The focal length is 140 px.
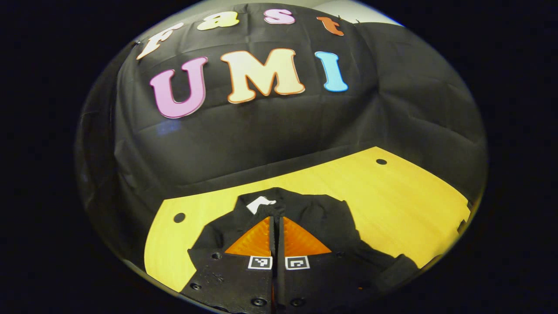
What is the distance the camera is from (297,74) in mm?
528

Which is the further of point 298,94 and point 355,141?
point 355,141

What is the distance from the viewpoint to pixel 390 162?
434 millimetres

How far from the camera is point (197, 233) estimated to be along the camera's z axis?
0.855 ft

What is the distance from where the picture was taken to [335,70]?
56.4 centimetres

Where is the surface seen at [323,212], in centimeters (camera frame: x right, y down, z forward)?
(9.9, 13.6, 27.6)

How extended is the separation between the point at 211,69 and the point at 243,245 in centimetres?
66.3

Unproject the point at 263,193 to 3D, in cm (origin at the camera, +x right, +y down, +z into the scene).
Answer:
(-4.1, 11.3, 37.4)

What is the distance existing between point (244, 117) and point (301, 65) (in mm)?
403

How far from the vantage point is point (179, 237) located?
0.766 feet

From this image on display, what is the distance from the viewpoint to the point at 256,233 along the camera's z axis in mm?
107

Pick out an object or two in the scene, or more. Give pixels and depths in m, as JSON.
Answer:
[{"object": "black garment", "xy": [323, 218], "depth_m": 0.257}]

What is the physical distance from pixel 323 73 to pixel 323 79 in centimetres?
4.5

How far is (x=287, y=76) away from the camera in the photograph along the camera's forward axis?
20.67 inches

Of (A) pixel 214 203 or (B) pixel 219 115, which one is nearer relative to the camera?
(A) pixel 214 203

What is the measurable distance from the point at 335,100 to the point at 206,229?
31.65 inches

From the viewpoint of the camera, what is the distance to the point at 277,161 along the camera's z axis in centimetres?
66.1
